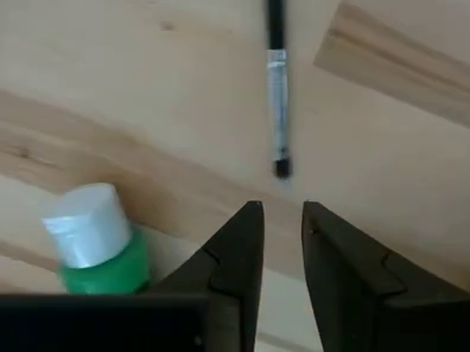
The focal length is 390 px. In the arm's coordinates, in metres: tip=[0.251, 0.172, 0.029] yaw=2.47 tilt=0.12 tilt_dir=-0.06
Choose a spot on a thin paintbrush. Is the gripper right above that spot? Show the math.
Thin paintbrush: pixel (275, 66)
Spot straight below the gripper: (285, 151)
Error right in the image ≈ -0.005 m
Error up in the image ≈ 0.033 m
Image right, in the arm's axes = (cos(yaw), sin(yaw)) = (cos(2.47), sin(2.47)) = (-0.783, 0.622)
Image up, in the arm's axes = (-sin(yaw), cos(yaw)) = (-0.622, -0.783)
Move = error right · image right + error up · image up = -0.005 · (-0.783, 0.622) + 0.033 · (-0.622, -0.783) = (-0.017, -0.029) m
Target = tip + move = (0.251, 0.172) + (-0.017, -0.029) = (0.234, 0.143) m
Length of the move = √((-0.017)² + (-0.029)²) = 0.034 m
Lined up (within 0.02 m)? 0.034 ≥ 0.02, so no
